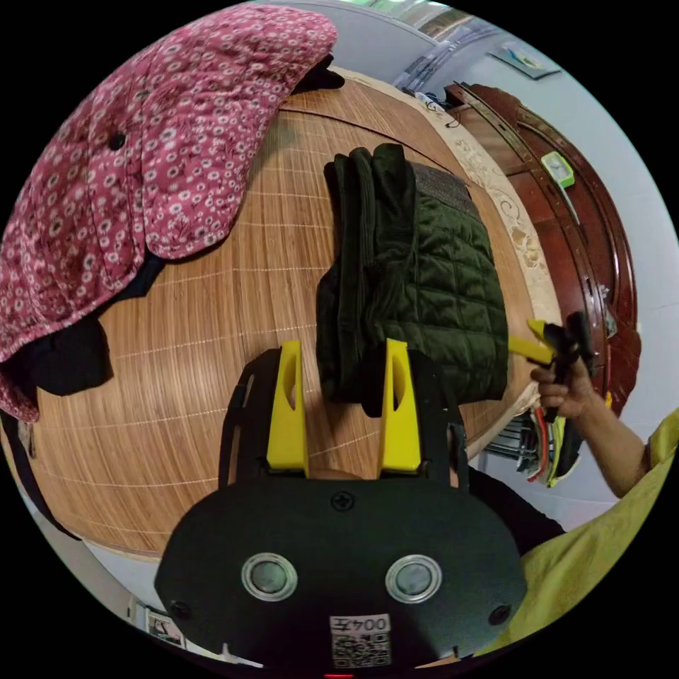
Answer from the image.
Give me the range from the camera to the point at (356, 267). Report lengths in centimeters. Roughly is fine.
Roughly 20 cm
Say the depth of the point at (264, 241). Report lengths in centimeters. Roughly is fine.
Roughly 22 cm
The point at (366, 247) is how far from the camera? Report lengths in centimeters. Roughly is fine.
Roughly 20 cm
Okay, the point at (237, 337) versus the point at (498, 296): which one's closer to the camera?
The point at (237, 337)
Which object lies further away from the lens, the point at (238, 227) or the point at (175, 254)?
The point at (238, 227)
